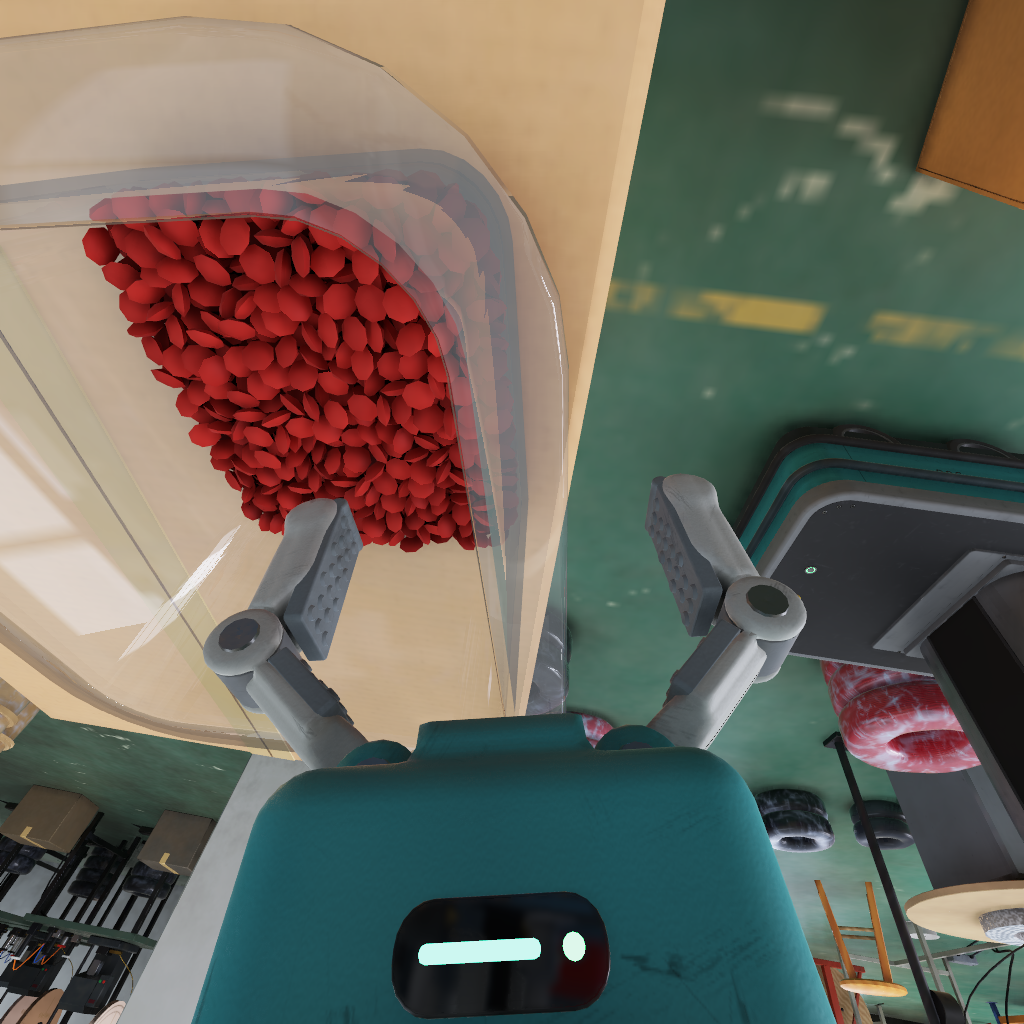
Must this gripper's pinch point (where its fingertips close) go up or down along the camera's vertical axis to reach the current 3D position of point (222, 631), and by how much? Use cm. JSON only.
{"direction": "down", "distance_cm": 2.1}

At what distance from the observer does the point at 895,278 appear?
855 mm

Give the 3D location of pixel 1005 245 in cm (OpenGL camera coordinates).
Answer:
(79.6, 43.0, -80.3)

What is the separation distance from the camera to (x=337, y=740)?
7.6 centimetres

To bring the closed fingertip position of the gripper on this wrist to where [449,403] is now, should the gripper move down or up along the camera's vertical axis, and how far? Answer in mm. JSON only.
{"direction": "up", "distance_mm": 35}

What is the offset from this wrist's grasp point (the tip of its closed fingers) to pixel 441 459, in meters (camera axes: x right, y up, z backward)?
(-0.022, 0.018, -0.056)

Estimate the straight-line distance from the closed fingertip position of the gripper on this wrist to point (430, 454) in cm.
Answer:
7.5

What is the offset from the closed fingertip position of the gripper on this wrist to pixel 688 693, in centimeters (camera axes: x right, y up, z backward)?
(3.0, -2.8, 4.4)

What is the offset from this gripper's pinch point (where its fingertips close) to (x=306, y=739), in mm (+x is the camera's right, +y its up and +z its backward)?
(-29, -35, 45)

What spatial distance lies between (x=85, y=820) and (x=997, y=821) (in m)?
5.93

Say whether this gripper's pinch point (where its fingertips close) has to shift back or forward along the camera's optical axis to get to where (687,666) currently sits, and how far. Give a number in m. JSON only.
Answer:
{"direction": "back", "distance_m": 0.042}

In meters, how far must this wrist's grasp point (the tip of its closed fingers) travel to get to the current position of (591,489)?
1.15

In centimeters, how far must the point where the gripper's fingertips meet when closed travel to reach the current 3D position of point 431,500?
7.5

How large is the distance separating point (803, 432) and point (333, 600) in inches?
43.97

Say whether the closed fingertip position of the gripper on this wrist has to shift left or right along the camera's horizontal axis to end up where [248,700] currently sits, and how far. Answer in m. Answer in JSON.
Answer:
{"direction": "left", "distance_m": 0.045}

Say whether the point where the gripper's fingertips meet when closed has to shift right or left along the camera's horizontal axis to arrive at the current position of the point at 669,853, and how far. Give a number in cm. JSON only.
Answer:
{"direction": "right", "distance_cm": 1.8}

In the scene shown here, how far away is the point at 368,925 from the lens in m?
0.05

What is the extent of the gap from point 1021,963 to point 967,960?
0.40m

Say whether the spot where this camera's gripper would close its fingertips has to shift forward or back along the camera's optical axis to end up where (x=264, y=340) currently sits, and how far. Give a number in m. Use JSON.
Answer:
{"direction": "forward", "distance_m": 0.033}

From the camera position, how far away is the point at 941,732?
1355mm
